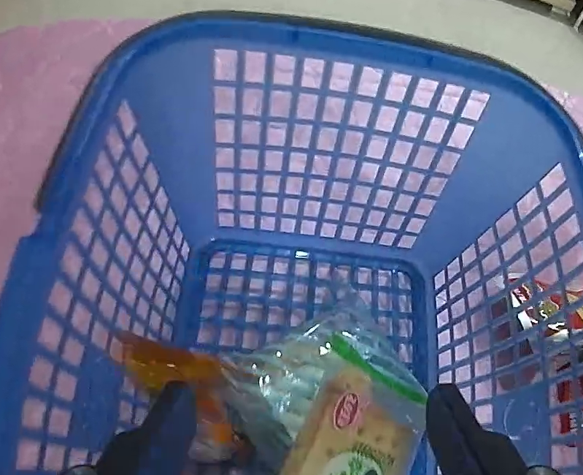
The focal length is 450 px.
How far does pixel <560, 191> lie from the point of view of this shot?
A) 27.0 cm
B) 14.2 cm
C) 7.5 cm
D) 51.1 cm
B)
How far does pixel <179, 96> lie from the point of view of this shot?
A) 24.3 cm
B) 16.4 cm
B)
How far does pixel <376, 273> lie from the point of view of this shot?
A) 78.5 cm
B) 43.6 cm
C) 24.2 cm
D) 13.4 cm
C)
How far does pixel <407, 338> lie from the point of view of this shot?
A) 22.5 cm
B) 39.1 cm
A)
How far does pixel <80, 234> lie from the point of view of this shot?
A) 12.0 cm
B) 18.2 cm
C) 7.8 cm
A)
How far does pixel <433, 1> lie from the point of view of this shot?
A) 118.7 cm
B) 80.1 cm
A)
